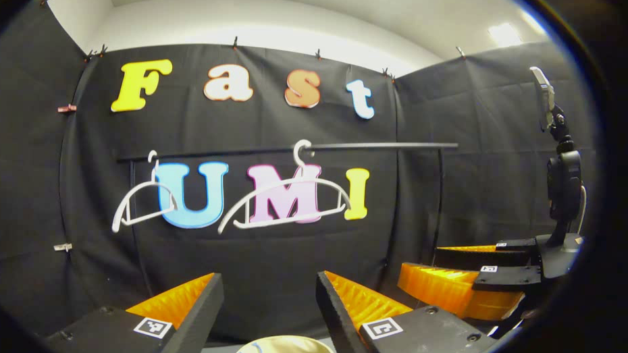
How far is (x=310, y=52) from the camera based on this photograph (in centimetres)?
113.3

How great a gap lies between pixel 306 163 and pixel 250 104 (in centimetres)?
41.4

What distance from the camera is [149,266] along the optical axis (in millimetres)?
677

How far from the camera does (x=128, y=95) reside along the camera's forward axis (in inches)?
26.00

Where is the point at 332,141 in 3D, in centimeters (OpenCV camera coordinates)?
(9.9, -20.3, 109.7)

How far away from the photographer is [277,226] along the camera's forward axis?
37.04 inches

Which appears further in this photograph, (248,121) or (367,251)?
(367,251)

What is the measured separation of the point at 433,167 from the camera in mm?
1132

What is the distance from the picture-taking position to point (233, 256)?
33.31 inches

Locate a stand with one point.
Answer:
(562, 198)

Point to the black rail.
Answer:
[379,146]

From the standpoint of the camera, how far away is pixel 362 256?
3.748ft

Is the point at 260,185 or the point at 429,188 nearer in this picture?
the point at 260,185

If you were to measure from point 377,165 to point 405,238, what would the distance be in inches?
21.05

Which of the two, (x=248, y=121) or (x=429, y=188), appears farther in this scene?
(x=429, y=188)

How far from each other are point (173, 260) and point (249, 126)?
2.542 ft

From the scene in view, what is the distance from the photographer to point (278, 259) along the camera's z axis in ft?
3.06

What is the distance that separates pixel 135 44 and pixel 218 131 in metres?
1.15

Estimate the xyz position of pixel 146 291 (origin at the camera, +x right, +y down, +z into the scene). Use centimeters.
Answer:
(-74.9, 64.4, 65.0)
